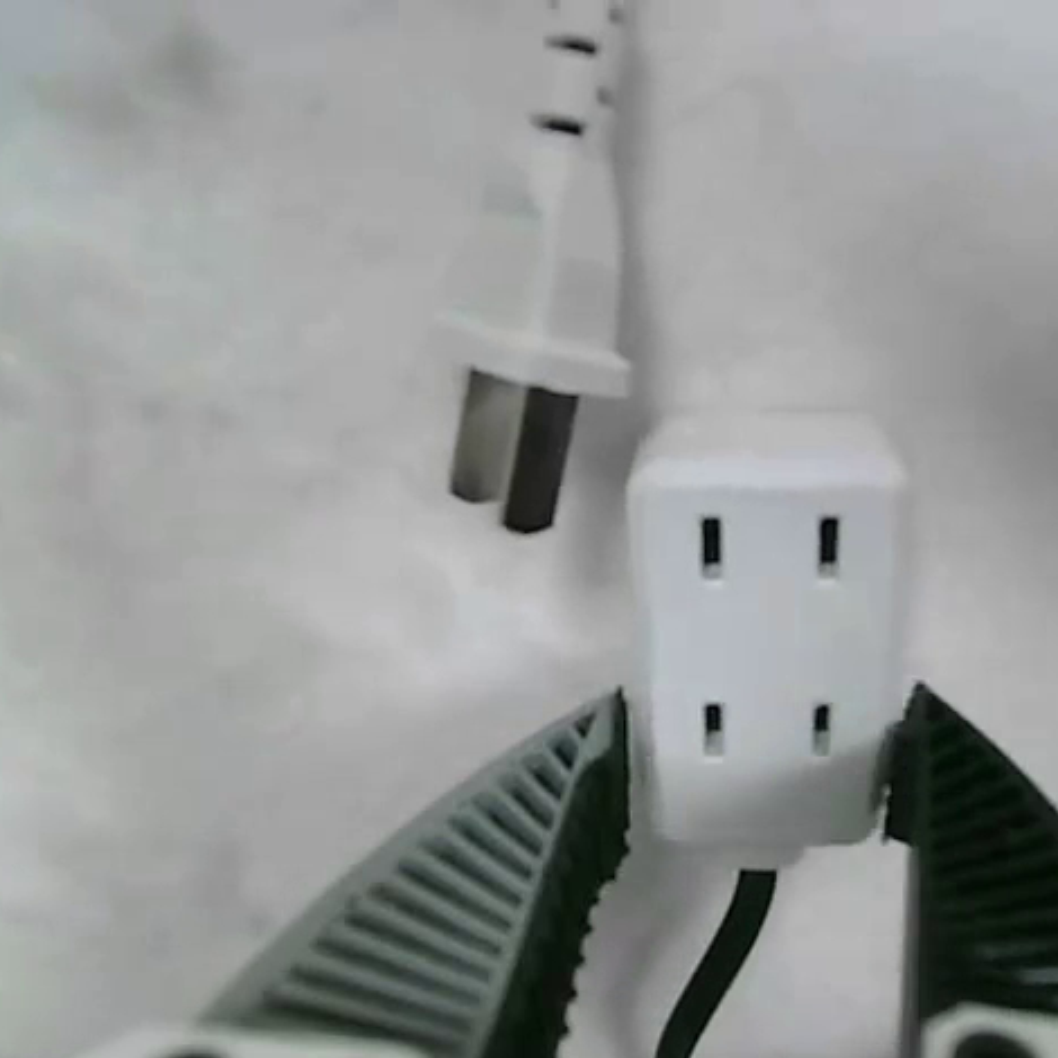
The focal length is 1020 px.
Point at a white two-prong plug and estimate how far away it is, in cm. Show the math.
Pixel: (541, 338)
Edges: (462, 266), (620, 267)
Apparent size = √((620 − 462)² + (267 − 266)²) = 158 px
Actual size ≈ 1.6 cm
Depth = focal length × actual size ÷ apparent size = 1020 × 1.6 ÷ 158 = 10.3 cm
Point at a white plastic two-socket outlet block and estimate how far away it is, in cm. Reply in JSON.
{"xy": [768, 586], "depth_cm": 10.4}
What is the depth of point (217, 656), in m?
0.124
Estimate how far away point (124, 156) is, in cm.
9.9
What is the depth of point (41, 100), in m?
0.097
